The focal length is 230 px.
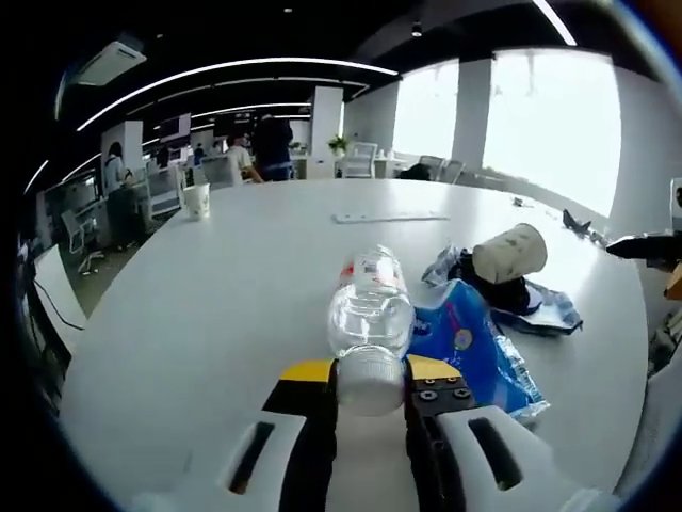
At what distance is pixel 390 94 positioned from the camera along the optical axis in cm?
380.2

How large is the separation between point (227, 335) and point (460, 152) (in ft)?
10.958

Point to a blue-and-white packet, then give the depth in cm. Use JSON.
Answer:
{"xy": [551, 312], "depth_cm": 20.9}

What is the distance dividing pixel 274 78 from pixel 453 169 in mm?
4482

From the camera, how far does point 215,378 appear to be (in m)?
0.131

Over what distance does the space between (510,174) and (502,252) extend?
2.635 m

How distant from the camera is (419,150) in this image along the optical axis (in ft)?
11.481

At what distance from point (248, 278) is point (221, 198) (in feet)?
1.771

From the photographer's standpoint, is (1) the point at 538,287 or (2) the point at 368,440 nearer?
(2) the point at 368,440

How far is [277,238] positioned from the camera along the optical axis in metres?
0.359

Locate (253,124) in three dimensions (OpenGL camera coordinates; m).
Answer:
(-1.377, 1.738, -2.193)

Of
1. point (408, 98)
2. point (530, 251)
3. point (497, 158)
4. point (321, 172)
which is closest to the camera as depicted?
point (530, 251)

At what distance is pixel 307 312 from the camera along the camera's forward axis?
0.212 metres

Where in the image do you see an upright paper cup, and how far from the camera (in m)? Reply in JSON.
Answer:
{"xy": [197, 200], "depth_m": 0.413}

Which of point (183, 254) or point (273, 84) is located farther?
point (273, 84)

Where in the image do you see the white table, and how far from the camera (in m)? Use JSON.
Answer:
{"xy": [213, 309], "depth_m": 0.196}

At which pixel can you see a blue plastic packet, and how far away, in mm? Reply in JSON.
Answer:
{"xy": [474, 344], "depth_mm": 147}

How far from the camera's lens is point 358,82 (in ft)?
13.637

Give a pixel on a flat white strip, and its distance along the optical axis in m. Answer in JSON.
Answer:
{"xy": [386, 217], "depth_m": 0.489}

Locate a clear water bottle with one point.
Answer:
(370, 315)

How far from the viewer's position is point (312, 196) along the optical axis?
24.74 inches

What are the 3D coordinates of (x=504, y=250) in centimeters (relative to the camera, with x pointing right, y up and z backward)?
(15.7, 1.5, -21.6)

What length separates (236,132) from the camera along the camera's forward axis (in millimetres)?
2326
